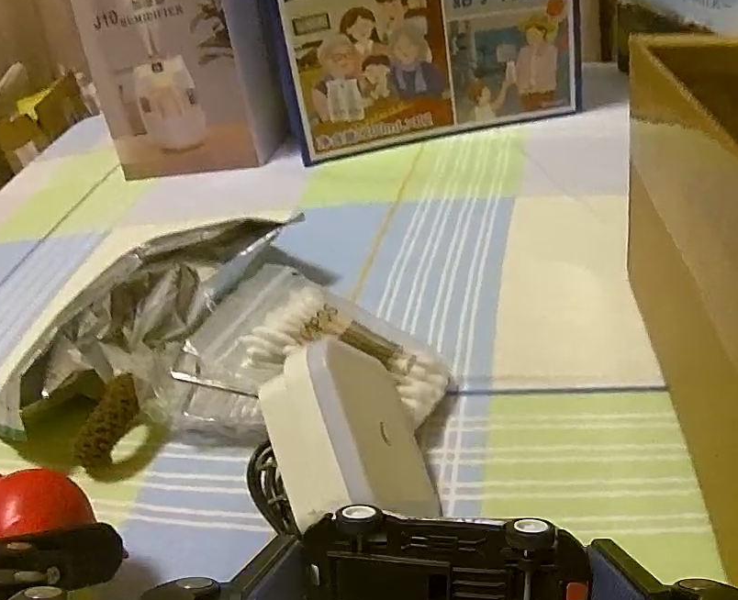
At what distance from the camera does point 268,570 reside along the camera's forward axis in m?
0.115

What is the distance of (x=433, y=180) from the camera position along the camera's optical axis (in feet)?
1.528

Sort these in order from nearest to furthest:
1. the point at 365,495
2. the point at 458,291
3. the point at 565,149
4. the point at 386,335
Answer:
the point at 365,495, the point at 386,335, the point at 458,291, the point at 565,149

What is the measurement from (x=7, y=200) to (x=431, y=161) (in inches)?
16.42

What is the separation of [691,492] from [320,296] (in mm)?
171

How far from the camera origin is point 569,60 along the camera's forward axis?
501 mm

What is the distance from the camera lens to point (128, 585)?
0.789ft

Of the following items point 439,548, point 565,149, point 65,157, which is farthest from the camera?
point 65,157

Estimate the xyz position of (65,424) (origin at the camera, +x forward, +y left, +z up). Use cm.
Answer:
(32.6, 15.7, -5.9)

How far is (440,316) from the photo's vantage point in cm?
34.2

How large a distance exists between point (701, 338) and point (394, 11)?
1.132 feet

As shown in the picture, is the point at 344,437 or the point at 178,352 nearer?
the point at 344,437

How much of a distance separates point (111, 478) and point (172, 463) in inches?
1.22

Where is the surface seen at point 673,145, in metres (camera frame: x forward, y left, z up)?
(0.220, -0.104, 0.057)

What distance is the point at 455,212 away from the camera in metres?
0.425

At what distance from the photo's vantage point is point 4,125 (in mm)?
1068

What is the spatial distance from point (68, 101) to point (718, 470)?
3.977 ft

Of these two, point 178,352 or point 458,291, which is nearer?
point 178,352

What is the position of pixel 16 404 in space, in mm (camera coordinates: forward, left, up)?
(282, 162, -42)

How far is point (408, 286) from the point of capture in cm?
36.9

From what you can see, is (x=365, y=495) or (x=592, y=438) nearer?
(x=365, y=495)

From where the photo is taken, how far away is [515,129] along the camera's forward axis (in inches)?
20.39

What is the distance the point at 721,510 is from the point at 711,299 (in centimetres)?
7.0
